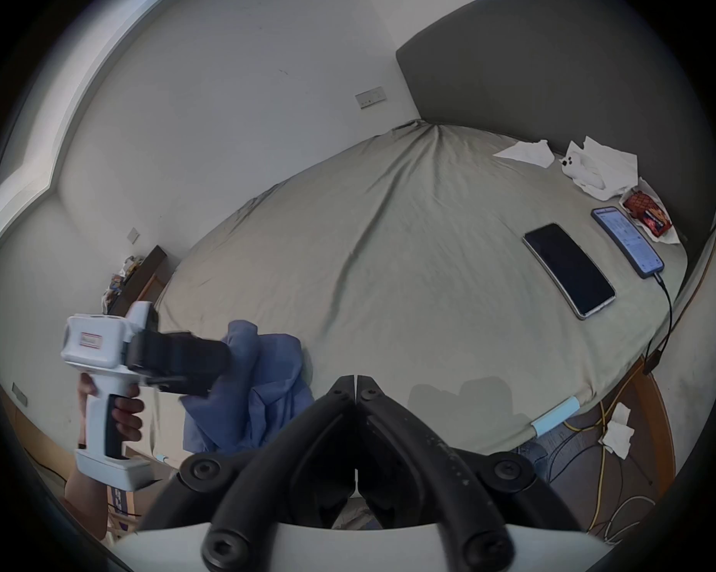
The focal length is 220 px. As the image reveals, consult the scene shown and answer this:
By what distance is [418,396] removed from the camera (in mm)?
205

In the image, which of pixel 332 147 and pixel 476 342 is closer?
pixel 476 342

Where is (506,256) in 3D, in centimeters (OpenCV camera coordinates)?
(21.1, -4.1, 26.3)

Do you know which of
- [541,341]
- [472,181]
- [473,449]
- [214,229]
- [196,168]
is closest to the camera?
[473,449]

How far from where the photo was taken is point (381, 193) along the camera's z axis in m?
0.539

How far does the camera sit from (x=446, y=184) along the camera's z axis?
17.53 inches

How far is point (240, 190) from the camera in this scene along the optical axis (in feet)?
4.178

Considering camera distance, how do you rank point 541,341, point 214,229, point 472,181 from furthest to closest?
point 214,229, point 472,181, point 541,341

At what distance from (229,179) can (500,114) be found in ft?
5.052

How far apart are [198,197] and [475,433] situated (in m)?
1.828

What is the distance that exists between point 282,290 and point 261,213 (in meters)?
0.708

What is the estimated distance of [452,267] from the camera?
294 mm

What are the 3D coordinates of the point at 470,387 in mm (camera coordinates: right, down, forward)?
(113, 103, 187)

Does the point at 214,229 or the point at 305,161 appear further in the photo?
the point at 214,229

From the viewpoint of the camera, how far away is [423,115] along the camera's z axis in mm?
1009

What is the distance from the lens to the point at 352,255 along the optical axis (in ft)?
1.342

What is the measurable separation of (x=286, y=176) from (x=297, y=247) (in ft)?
3.355

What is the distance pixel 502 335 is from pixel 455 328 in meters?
0.056

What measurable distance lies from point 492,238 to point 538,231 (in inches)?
3.12

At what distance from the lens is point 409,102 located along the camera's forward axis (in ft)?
3.391

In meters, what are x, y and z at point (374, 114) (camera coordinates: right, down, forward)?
(0.103, -1.062, 1.080)

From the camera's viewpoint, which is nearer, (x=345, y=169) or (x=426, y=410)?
(x=426, y=410)

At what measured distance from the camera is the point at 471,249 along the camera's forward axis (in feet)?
0.979
